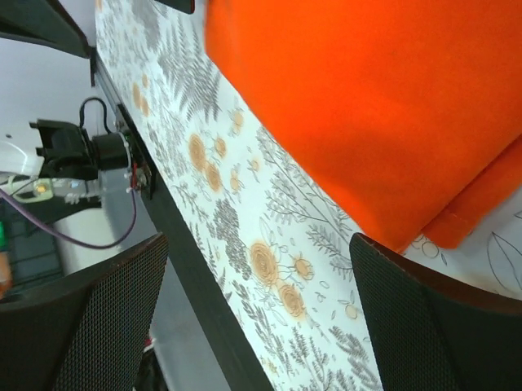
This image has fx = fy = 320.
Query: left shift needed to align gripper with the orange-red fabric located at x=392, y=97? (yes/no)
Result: no
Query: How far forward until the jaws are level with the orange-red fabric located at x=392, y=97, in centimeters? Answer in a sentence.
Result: The gripper's remaining advance to be level with the orange-red fabric located at x=392, y=97 is 3.4 centimeters.
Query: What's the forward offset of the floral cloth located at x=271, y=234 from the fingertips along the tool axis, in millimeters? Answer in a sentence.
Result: The gripper's remaining advance to be level with the floral cloth located at x=271, y=234 is 67 millimeters.
